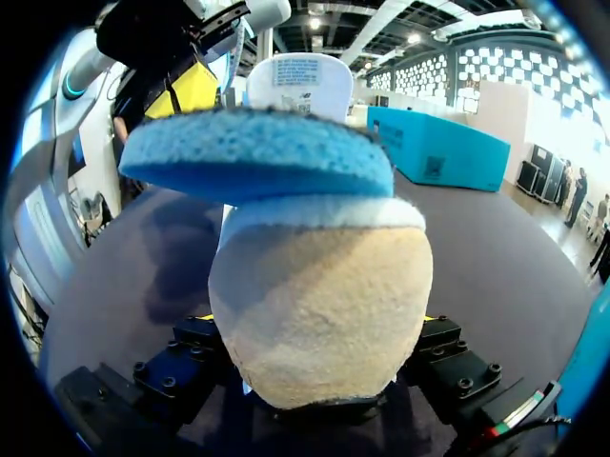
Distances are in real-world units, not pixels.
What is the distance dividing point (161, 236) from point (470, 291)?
0.38 m

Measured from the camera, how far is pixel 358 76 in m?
5.18

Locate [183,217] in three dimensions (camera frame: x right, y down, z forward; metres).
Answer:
(-0.207, -0.025, 0.258)

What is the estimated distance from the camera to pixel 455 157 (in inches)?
12.44

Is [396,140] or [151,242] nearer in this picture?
[151,242]

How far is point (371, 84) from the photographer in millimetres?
5252

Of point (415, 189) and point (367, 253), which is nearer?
point (367, 253)

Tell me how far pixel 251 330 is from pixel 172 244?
23.0 centimetres

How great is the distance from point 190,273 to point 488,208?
0.49 m

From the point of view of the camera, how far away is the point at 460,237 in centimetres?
21.9

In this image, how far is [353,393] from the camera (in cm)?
4.8

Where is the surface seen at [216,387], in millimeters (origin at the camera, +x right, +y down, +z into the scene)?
(-67, 102, 90)

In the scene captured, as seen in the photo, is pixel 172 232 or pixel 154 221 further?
pixel 154 221

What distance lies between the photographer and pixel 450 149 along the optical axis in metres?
0.30

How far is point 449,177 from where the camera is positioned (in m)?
0.34

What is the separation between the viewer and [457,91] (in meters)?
3.84

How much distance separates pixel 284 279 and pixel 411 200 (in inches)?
11.99
